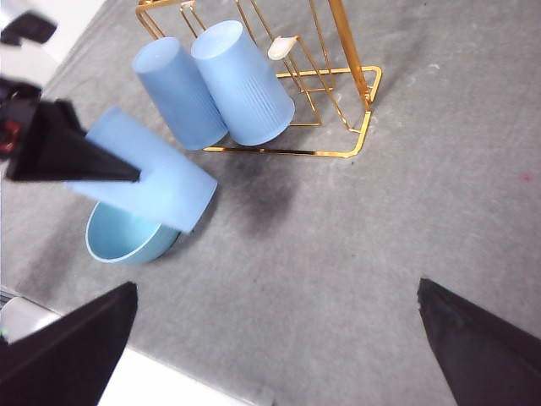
Tool tip up/down in camera frame to the cup seen at (256, 107): Up
fingertip-to-bowl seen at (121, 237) distance: 15.9 inches
camera-to-cup seen at (256, 107) distance: 15.5 inches
end effector lateral offset to the cup seen at (256, 107): Left 0.9 inches
